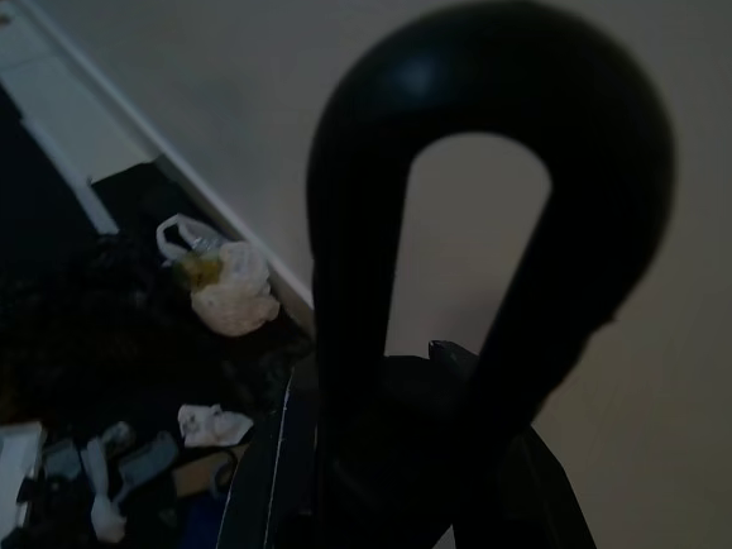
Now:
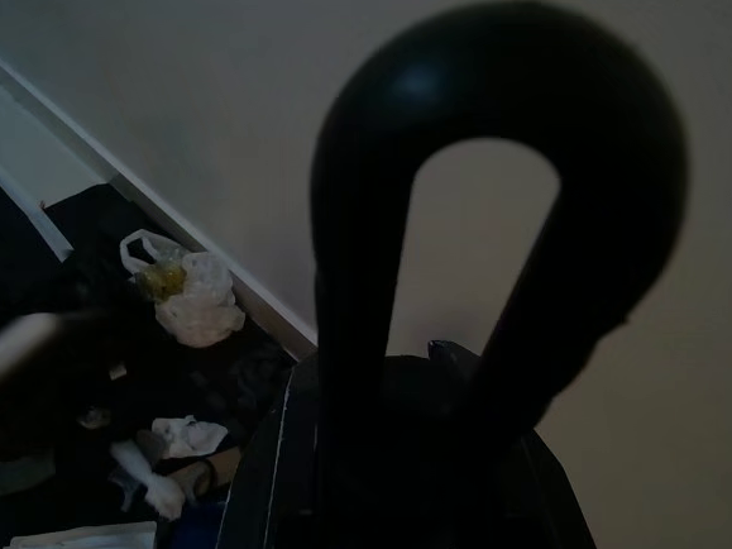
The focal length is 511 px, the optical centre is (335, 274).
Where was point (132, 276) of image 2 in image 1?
[168, 260]
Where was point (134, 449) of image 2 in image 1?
[161, 437]
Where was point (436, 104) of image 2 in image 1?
on the gripper
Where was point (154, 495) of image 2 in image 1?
[176, 482]
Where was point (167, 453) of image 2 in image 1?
[191, 442]
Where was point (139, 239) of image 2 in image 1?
[176, 225]
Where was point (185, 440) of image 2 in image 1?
[210, 430]
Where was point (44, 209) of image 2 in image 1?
[91, 185]
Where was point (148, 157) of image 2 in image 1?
[194, 140]
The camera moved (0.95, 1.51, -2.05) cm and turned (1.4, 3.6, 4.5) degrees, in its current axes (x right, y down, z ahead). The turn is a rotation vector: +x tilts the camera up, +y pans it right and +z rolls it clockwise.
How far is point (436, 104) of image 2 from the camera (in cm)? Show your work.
Same point in image 1: it moves with the camera, so can't triangulate
Estimated depth ≈ 6.6 cm
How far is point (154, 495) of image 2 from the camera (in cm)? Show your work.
Same point in image 1: (176, 482)
Lens distortion: small
With the camera's turn undone = (176, 482) rotated by (-1.4, -3.6, -4.5) degrees = (156, 515)
Shift in y = 515 − 495 = 20 px
Pixels from centre = 515 − 274 = 241 px
Depth = (focal length × move down − pixels from centre × move ahead) ÷ shift = (511 × 1.51 − 241 × (-2.05)) ÷ 20 = (771.61 − (-494.05)) ÷ 20 = 1265.66 ÷ 20 = 63.3 cm
